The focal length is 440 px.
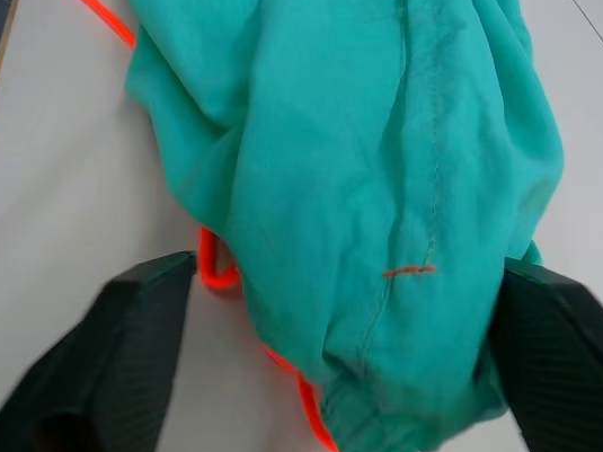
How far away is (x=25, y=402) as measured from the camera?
0.06 metres

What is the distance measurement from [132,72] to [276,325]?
0.12 meters

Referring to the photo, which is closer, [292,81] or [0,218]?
[292,81]

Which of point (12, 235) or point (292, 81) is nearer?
point (292, 81)

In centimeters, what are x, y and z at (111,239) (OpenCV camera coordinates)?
(-7.0, 0.5, 16.4)

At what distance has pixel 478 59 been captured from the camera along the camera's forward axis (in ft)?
0.33

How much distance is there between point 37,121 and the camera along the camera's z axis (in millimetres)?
184

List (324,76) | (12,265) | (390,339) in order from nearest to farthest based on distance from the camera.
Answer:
(390,339)
(324,76)
(12,265)

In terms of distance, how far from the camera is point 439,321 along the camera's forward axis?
0.08 metres

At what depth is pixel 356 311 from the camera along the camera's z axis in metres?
0.08

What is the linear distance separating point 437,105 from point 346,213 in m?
0.03

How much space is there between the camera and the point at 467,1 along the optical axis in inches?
4.45

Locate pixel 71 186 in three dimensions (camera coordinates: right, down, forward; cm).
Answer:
(-8.9, -1.5, 17.2)

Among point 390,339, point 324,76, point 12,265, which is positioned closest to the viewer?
point 390,339

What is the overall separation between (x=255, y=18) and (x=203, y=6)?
0.02m

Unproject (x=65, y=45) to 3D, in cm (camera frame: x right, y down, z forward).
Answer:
(-11.0, -8.4, 20.5)

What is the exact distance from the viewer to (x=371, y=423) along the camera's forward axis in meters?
0.08

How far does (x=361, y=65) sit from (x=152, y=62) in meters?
0.08

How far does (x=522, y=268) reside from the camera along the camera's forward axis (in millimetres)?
83

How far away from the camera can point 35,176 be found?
0.17 meters

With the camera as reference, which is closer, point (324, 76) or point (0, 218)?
point (324, 76)

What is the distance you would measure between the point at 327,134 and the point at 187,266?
0.04 metres
